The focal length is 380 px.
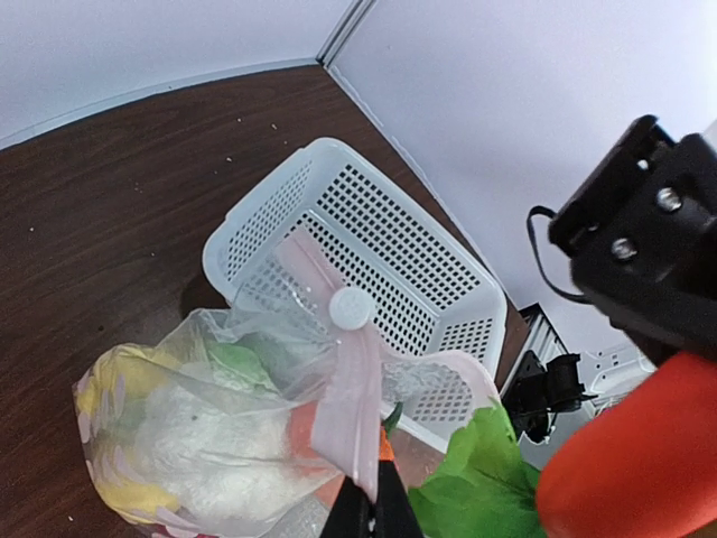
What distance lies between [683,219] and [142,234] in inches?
18.16

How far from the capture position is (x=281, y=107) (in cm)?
58.4

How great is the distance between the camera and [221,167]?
0.474 meters

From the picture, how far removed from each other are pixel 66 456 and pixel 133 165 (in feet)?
1.143

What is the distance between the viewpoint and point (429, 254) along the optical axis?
0.517 metres

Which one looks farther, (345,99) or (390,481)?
(345,99)

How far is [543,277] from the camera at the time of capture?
0.700 metres

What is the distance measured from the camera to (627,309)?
7.1 cm

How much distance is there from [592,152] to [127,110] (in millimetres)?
731

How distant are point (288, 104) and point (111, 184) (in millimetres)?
337

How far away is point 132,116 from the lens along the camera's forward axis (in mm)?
424

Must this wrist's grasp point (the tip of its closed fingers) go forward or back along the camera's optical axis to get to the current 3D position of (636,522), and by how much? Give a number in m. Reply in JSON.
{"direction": "back", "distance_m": 0.034}

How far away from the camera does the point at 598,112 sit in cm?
49.9

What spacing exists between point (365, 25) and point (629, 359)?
757mm

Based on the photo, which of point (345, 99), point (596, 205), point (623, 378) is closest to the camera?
point (596, 205)

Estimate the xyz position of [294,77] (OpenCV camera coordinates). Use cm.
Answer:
(-14.0, -38.3, 63.3)

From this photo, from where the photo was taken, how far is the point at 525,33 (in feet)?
1.648

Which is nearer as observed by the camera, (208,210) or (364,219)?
(208,210)

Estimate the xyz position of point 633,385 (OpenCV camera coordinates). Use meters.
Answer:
(0.364, 0.143, 0.418)

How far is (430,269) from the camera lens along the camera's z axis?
530mm

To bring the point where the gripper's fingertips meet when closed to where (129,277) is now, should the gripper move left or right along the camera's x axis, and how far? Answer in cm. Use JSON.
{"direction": "left", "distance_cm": 26.2}

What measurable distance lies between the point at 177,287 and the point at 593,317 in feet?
2.472

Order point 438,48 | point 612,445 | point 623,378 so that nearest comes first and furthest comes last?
point 612,445 < point 623,378 < point 438,48

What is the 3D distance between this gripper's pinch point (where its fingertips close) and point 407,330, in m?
0.440

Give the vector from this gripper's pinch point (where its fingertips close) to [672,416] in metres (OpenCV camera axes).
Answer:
(0.062, -0.025, -0.036)

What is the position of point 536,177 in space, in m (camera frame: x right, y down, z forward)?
(0.304, -0.187, 0.621)

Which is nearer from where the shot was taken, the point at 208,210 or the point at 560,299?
the point at 208,210
